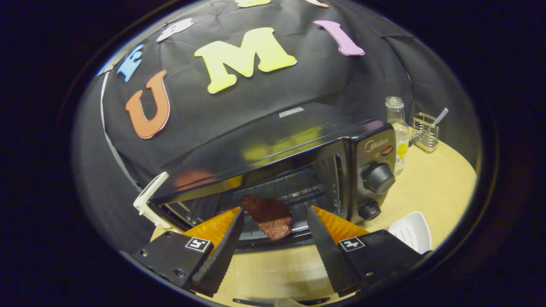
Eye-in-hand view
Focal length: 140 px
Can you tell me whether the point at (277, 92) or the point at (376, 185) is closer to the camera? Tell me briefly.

That's the point at (376, 185).

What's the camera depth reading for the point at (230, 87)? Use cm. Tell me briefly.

That's 42.9 cm.

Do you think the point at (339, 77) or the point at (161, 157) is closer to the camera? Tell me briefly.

It looks like the point at (339, 77) is nearer.

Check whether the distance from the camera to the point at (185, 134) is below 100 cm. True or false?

True

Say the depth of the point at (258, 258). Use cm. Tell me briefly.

Maybe 19.1 cm.

